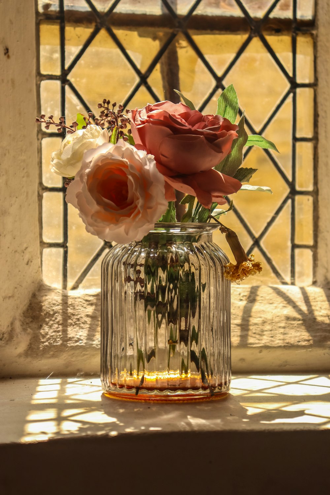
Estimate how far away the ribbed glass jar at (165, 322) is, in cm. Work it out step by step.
Edge pixels: (165, 223), (165, 401)
Physical span: about 18.0 cm
Apparent span = 401 - 223 = 178 px
Focal length: about 1130 px
Depth = focal length * physical span / apparent span = 1130 * 18.0 / 178 = 114.3 cm
